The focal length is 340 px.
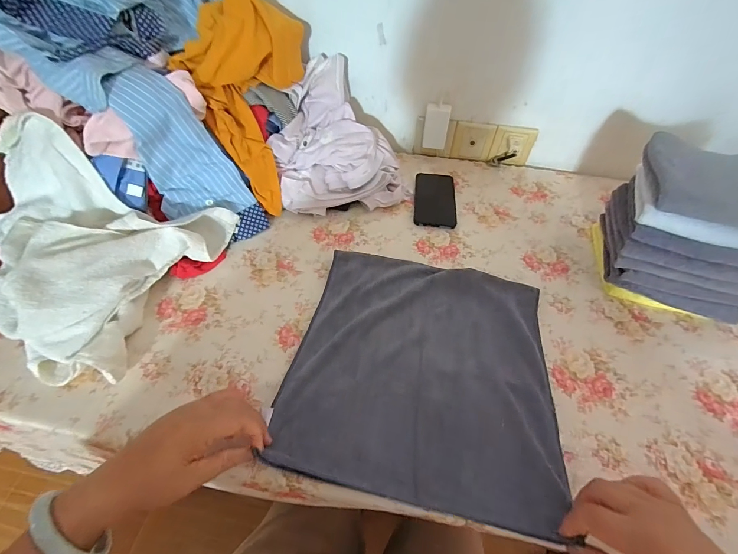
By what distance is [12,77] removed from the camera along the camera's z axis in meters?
0.469

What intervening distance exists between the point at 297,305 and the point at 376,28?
54.6cm

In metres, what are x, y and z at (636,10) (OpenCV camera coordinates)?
(0.465, -0.462, 0.583)

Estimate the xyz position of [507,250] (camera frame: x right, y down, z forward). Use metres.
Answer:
(0.242, -0.046, 0.586)

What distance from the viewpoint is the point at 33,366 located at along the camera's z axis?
41.3 cm

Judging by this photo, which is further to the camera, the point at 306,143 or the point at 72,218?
the point at 306,143

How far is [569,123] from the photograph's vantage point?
0.705 meters

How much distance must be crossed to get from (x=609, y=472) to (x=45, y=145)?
0.818 m

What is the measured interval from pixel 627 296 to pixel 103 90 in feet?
2.634

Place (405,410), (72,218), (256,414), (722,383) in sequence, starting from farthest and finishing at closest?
1. (72,218)
2. (722,383)
3. (405,410)
4. (256,414)

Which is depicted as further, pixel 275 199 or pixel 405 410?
pixel 275 199

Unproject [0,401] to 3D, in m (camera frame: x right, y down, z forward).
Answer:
(-0.433, 0.146, 0.394)

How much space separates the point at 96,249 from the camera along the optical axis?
45.1 cm

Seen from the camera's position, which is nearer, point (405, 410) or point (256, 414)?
point (256, 414)

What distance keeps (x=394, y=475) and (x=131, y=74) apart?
621 millimetres

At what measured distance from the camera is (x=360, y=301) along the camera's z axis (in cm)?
49.7

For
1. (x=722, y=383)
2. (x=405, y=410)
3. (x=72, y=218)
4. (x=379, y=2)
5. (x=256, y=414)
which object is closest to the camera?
(x=256, y=414)

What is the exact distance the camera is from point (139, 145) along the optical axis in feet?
1.564

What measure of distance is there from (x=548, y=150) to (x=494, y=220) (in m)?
0.261

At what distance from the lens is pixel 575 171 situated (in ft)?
2.460

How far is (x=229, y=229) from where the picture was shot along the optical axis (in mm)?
565

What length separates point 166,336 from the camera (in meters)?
0.460

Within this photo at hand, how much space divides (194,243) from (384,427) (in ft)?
1.238
